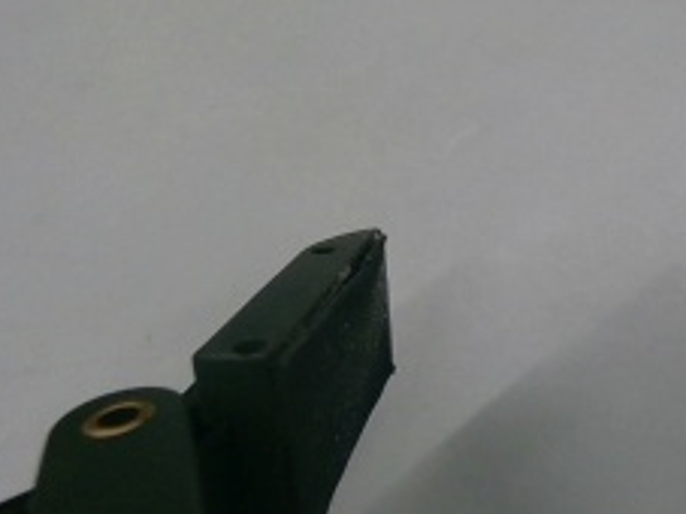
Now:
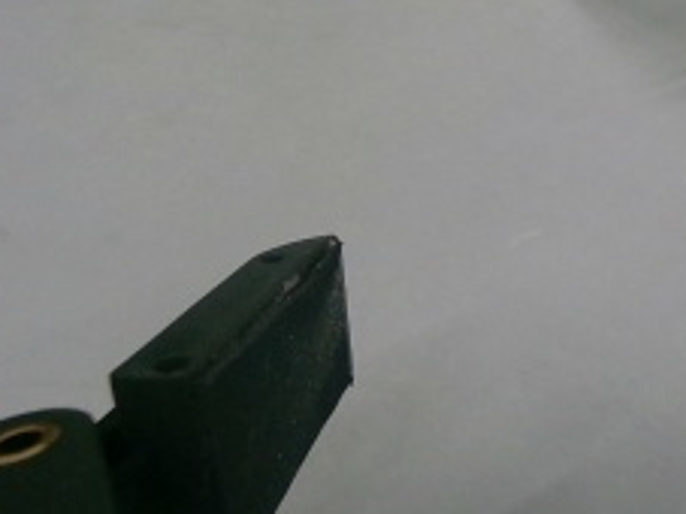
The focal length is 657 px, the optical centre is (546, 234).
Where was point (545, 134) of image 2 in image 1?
[481, 17]
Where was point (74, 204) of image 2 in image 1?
[7, 186]
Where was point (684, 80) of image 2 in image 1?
out of view
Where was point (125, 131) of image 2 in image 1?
[50, 102]
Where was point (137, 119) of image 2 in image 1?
[61, 87]
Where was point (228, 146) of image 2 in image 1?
[153, 97]
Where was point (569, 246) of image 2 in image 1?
[514, 135]
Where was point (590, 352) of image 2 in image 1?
[543, 245]
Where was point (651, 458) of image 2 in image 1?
[614, 348]
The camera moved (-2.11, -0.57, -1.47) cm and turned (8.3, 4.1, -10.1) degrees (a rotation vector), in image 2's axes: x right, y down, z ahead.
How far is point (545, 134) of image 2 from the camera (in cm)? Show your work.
Same point in image 1: (481, 17)
Lens distortion: small
With the camera's turn undone = (481, 17) rotated by (-8.3, -4.1, 10.1) degrees = (466, 105)
Disparity in x = 466 - 545 = -79 px
Pixels from centre = 466 - 546 = -80 px
Depth = (focal length * move right - pixels from centre * move ahead) / disparity = (657 * (-2.11) - (-80) * (-1.47)) / (-79) = (-1386.27 - 117.6) / (-79) = -1503.87 / (-79) = 19.0 cm
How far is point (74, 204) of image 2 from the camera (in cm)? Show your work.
Same point in image 1: (7, 186)
Lens distortion: too large to triangulate
Estimated depth ≈ 17.0 cm
